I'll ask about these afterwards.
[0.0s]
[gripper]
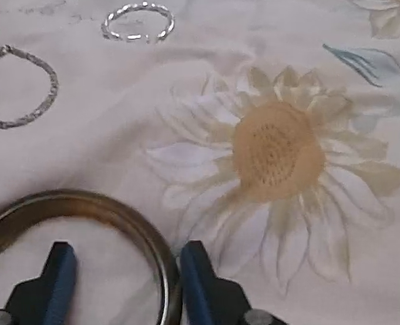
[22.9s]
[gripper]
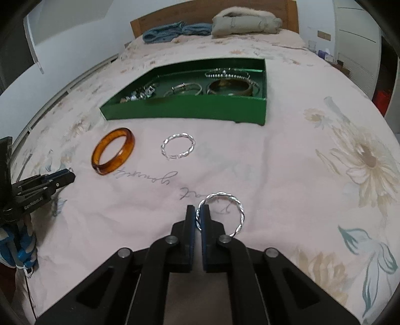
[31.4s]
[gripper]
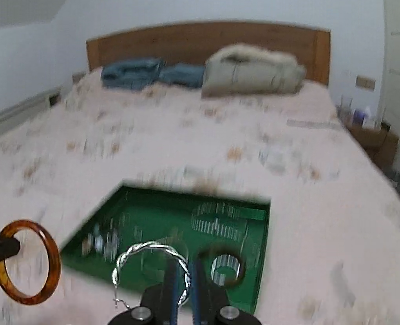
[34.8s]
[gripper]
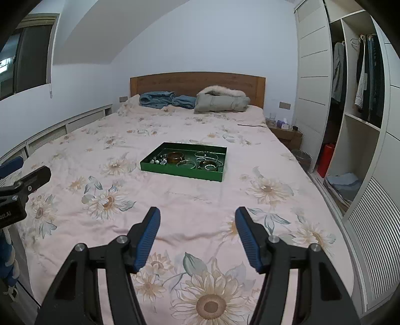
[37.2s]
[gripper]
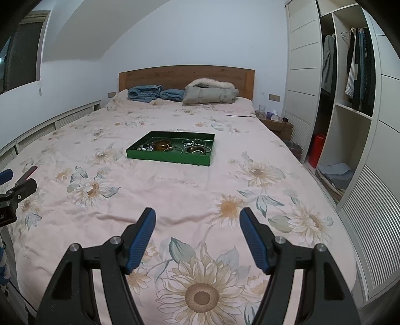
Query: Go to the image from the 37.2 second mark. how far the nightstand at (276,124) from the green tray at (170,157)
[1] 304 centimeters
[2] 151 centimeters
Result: 2
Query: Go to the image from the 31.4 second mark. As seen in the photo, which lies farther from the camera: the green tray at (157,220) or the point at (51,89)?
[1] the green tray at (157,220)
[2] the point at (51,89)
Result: 2
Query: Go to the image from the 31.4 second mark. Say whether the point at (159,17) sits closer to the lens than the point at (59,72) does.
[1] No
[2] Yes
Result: 2
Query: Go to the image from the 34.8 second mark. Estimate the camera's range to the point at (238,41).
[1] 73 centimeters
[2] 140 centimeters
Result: 2
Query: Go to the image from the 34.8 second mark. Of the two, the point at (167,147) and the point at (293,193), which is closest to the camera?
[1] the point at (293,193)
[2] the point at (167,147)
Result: 1
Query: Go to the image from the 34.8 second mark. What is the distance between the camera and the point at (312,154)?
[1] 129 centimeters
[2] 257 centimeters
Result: 1
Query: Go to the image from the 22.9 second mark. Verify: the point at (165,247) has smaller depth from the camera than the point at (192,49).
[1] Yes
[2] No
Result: 1
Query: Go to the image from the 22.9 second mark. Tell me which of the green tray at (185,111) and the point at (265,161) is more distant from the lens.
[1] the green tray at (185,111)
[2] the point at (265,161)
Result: 1
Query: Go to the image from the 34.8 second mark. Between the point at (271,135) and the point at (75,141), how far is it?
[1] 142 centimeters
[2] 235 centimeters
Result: 1
